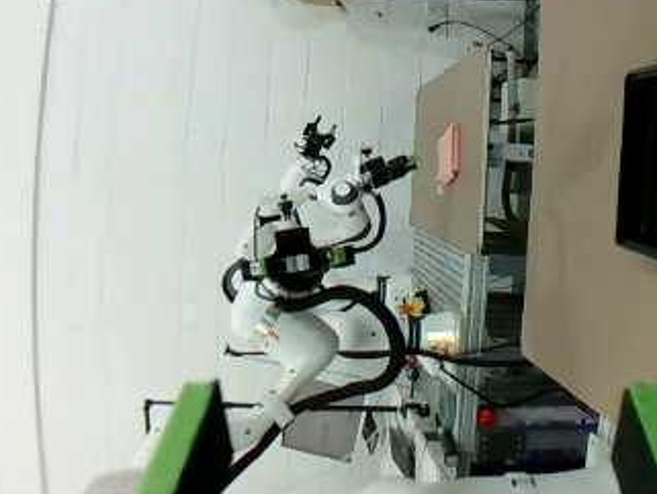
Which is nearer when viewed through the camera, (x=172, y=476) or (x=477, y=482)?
(x=172, y=476)

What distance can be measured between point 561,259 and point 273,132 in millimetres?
2785

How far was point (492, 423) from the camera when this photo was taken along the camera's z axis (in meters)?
2.265

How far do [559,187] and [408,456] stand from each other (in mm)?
1711

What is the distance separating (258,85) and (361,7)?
2.172ft

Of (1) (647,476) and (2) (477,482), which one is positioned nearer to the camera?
(1) (647,476)

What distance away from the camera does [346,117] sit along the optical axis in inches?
144.35

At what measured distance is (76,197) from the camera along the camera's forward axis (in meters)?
3.567

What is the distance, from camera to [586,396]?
874 mm

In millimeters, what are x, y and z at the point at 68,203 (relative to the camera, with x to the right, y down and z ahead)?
(-1323, -201, 3566)

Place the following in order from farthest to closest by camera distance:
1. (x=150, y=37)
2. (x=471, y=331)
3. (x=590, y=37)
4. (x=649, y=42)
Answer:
1. (x=150, y=37)
2. (x=471, y=331)
3. (x=590, y=37)
4. (x=649, y=42)

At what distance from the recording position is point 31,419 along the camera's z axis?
11.950 feet

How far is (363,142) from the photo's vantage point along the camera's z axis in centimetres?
368.2

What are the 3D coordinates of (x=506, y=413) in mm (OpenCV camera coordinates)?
(584, 560, 2357)

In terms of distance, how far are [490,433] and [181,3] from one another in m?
2.558

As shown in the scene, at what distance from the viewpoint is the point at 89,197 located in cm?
357.5

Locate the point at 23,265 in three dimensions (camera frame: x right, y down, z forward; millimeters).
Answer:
(-1573, 113, 3564)

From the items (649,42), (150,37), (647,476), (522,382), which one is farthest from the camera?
(150,37)

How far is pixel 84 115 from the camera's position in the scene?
3.526 metres

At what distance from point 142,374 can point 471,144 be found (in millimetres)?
2307

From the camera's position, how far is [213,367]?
369.8cm

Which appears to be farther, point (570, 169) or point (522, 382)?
point (522, 382)

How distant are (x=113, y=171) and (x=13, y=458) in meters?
1.657
